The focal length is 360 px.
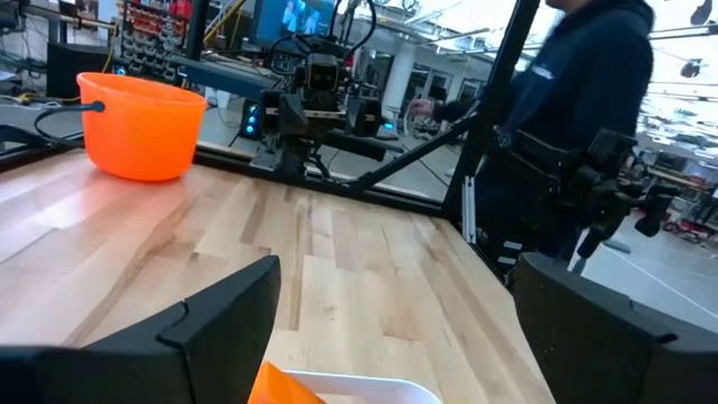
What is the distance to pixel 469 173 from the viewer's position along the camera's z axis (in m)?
0.791

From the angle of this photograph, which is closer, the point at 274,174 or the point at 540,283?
the point at 540,283

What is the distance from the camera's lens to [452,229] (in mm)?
771

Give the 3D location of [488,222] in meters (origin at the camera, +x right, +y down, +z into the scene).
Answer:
(0.295, 0.041, 0.847)

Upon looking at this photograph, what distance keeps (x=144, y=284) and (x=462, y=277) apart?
0.426 meters

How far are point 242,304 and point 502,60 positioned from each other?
756 mm

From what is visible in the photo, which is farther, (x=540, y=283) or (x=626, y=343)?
(x=540, y=283)

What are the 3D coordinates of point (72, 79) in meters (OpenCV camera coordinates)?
(-3.314, -1.443, 4.108)

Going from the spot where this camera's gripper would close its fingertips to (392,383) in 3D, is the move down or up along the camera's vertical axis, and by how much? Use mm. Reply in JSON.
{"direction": "down", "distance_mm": 83}

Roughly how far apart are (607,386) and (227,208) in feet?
1.825

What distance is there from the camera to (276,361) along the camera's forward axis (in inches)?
12.11

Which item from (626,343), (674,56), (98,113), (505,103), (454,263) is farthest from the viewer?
(674,56)

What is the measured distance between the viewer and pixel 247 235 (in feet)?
1.646

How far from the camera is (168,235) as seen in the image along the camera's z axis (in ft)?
1.464

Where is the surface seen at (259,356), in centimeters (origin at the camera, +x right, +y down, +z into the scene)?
(-2.6, 3.8, 9.1)

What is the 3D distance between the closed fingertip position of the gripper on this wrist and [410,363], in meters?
0.278

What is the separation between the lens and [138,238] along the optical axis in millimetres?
421

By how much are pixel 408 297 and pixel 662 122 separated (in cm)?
405.8

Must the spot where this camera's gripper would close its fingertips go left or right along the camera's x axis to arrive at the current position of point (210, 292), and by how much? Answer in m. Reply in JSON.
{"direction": "left", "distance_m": 0.044}

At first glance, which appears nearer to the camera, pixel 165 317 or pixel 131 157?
pixel 165 317

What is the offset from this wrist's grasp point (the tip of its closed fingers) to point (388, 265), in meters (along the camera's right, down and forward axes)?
(0.029, 0.069, 0.426)

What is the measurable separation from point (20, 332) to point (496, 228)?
81.0cm

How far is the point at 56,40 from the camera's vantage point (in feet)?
13.067

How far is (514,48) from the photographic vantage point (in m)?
0.691

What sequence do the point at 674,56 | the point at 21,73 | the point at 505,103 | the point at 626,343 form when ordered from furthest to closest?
1. the point at 21,73
2. the point at 674,56
3. the point at 505,103
4. the point at 626,343

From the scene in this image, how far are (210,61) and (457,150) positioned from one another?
0.919 m

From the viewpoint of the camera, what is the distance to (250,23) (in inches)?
39.26
